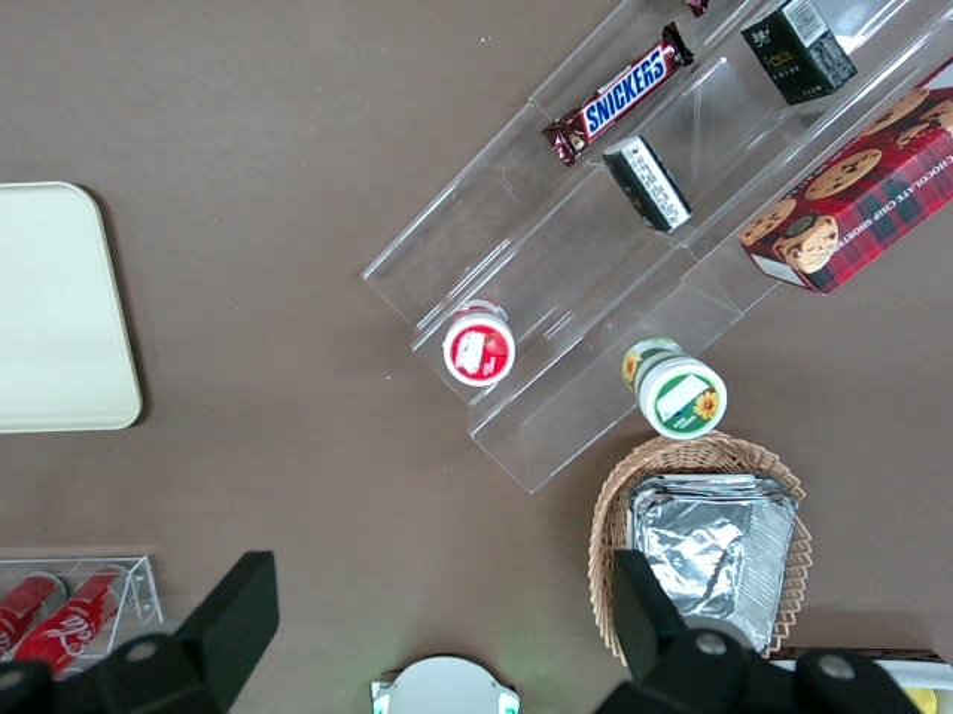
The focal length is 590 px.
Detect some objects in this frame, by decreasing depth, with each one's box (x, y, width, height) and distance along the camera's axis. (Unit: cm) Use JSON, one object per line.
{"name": "wicker basket", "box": [588, 431, 224, 232], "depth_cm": 62.5}
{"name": "silver foil package", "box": [628, 475, 169, 177], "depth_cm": 60.9}
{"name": "clear plastic bin", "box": [365, 0, 588, 491], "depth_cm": 59.4}
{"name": "chocolate candy bar", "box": [542, 24, 152, 143], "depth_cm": 48.6}
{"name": "chocolate candy bar", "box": [603, 137, 88, 97], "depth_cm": 40.3}

